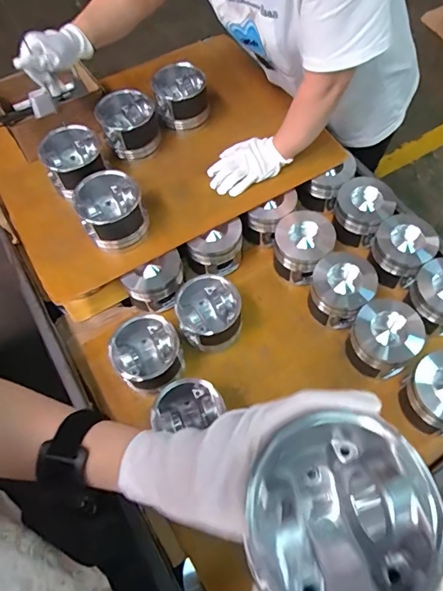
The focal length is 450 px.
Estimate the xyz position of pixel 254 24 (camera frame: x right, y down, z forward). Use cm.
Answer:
(5.4, -44.0, 70.6)

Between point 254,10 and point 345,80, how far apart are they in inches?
7.08

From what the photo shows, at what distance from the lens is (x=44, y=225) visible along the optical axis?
883 millimetres

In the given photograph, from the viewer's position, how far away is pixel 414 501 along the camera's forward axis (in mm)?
265

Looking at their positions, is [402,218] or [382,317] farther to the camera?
[402,218]

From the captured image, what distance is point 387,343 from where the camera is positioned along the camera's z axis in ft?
2.491

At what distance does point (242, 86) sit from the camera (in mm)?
1035

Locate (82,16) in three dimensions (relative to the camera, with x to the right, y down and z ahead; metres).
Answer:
(-0.248, -0.500, 0.799)

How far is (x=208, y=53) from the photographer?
41.37 inches

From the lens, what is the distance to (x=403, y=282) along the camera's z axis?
2.796 ft

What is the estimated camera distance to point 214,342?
79.9cm

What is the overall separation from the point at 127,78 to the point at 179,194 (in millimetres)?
381

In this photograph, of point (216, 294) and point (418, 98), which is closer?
point (216, 294)

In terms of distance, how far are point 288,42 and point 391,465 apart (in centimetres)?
65.3

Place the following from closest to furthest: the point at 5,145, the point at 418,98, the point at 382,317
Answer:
the point at 382,317 → the point at 5,145 → the point at 418,98

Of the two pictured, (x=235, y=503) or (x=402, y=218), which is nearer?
(x=235, y=503)

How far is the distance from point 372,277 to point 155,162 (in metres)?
0.500

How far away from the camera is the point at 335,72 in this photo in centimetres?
66.1

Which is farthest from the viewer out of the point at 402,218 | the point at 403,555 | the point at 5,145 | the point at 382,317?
the point at 5,145

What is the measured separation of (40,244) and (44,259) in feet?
0.116

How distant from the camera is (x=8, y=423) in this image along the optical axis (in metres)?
0.353

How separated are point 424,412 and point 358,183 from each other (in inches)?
17.58

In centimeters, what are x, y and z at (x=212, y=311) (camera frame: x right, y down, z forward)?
(-1.5, 2.8, 83.8)
